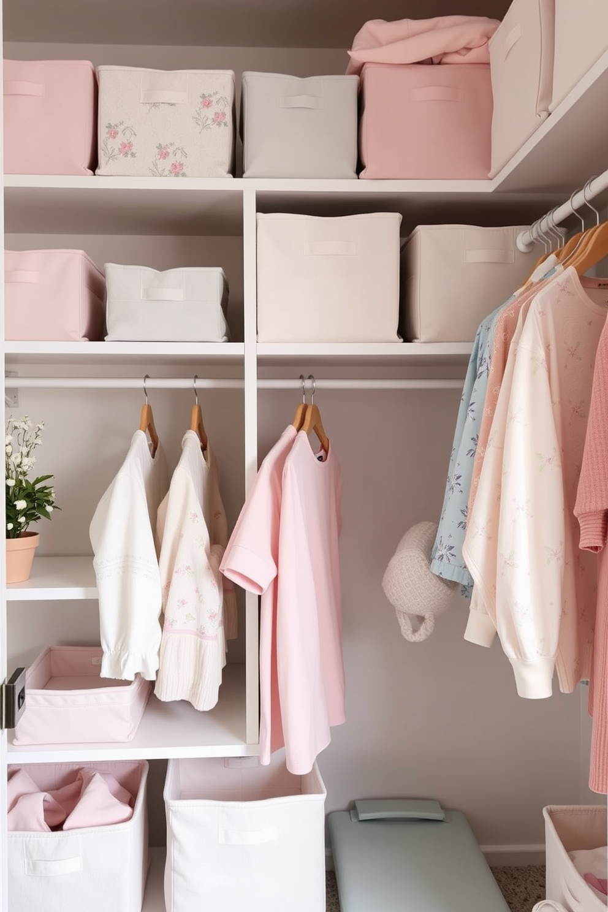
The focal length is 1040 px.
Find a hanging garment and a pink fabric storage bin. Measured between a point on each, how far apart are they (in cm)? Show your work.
Hanging garment: at (192, 581), depth: about 228.1 cm
Pink fabric storage bin: at (78, 700), depth: about 232.7 cm
Gap across the image: about 37.8 cm
Depth gap = 232.7 - 228.1 = 4.6 cm
Total distance = sqrt(gap across the image^2 + depth gap^2) = sqrt(37.8^2 + 4.6^2) = 38.1 cm
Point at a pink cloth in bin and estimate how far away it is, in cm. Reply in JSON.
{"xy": [423, 41], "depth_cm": 226.3}
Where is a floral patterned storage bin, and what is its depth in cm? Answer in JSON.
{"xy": [165, 122], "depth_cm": 229.1}
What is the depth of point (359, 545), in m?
2.791
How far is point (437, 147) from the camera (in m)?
2.306
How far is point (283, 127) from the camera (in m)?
2.297
